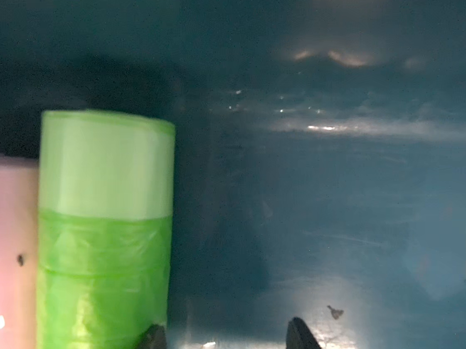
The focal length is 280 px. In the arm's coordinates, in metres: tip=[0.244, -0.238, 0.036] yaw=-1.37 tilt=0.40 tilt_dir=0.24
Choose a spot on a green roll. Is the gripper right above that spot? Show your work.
Green roll: at (105, 195)
Going straight down, the gripper lands at: (222, 293)
Error right in the image ≈ -0.033 m
Error up in the image ≈ 0.044 m
Image right, in the arm's axes = (cos(yaw), sin(yaw)) = (cos(-1.37), sin(-1.37)) = (0.199, -0.980)
Image up, in the arm's axes = (-sin(yaw), cos(yaw)) = (0.980, 0.199)
Move = error right × image right + error up × image up = -0.033 × (0.199, -0.980) + 0.044 × (0.980, 0.199) = (0.037, 0.041) m
Goal = tip + move = (0.244, -0.238) + (0.037, 0.041) = (0.281, -0.197) m
Distance to move = √(0.037² + 0.041²) = 0.055 m
Lined up (within 0.02 m)? 0.055 ≥ 0.02, so no
